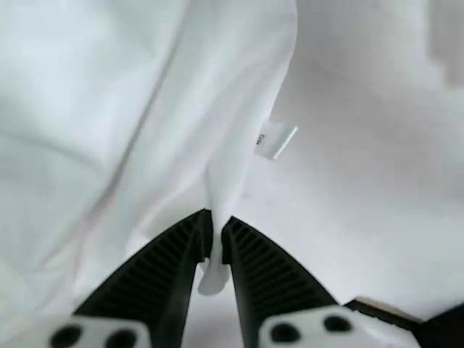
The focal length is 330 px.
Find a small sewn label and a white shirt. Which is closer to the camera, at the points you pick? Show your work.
Small sewn label: pixel (276, 138), depth: about 18.3 cm
White shirt: pixel (109, 109), depth: about 15.8 cm
Compare the depths: 15.8 < 18.3
Closer to the camera: white shirt
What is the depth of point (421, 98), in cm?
17.3
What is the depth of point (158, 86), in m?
0.153
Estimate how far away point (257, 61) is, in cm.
14.9
